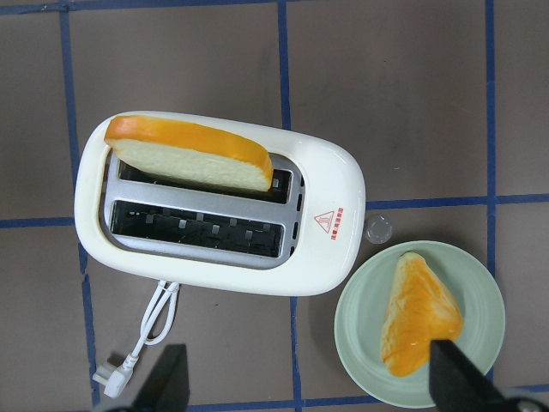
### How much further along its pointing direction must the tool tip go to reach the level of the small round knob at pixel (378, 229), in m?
About 0.167 metres.

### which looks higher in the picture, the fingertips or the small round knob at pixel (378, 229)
In the picture, the small round knob at pixel (378, 229) appears higher than the fingertips.

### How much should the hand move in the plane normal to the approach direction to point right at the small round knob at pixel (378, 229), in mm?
Move the gripper 71 millimetres right and 20 millimetres up.

